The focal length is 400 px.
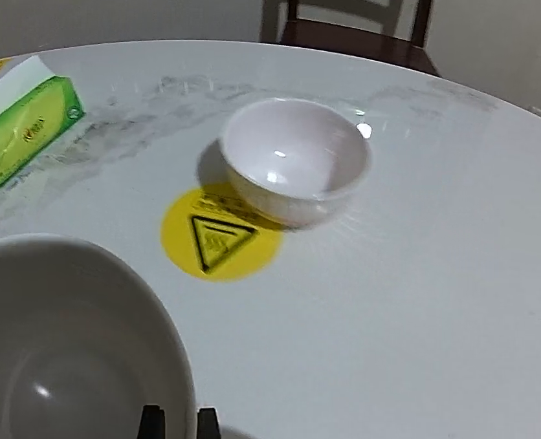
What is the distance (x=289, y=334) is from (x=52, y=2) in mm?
1166

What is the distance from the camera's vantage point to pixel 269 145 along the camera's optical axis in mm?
347

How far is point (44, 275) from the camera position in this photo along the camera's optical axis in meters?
0.12

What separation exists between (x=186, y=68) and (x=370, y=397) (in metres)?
0.42

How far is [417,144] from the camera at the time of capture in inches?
16.30

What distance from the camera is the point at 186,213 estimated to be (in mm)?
331

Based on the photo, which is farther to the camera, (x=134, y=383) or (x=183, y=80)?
(x=183, y=80)

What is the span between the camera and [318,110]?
0.34m

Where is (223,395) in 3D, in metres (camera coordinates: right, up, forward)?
(-0.028, -0.114, 0.241)

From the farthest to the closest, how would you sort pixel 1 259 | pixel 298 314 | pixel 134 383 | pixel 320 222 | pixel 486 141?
pixel 486 141, pixel 320 222, pixel 298 314, pixel 134 383, pixel 1 259

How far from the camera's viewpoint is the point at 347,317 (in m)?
0.28

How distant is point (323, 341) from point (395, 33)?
3.418 ft

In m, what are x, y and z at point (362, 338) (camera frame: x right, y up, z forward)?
(0.069, -0.082, 0.274)

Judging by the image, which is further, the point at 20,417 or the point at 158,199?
the point at 158,199

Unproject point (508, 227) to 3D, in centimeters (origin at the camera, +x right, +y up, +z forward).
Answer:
(24.8, 0.8, 35.9)

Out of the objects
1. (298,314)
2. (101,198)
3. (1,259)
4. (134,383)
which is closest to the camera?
(1,259)

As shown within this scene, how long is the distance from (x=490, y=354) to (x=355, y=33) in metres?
0.86

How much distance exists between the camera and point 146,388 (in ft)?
0.44

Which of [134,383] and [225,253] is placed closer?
[134,383]

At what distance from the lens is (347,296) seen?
0.29 meters

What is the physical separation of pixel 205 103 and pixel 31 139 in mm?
190

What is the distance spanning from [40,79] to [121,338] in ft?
1.13

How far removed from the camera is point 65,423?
0.427 feet
